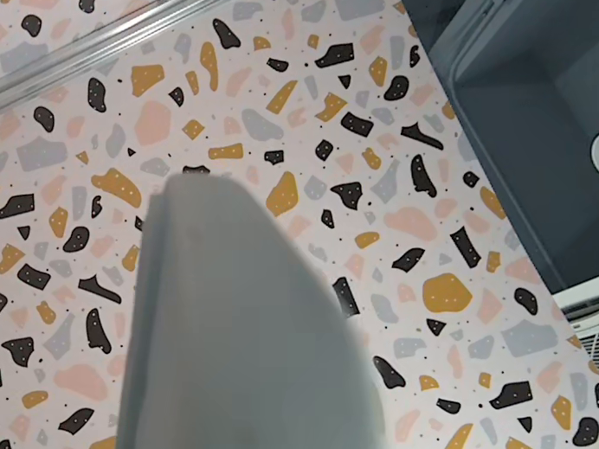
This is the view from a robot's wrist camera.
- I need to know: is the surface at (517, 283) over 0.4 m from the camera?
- Yes
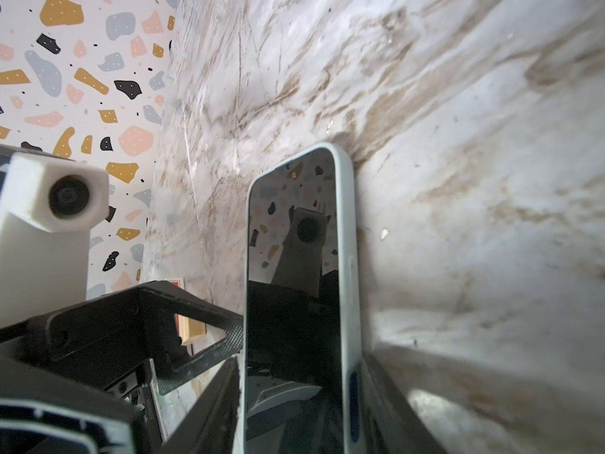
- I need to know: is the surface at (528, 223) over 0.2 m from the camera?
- No
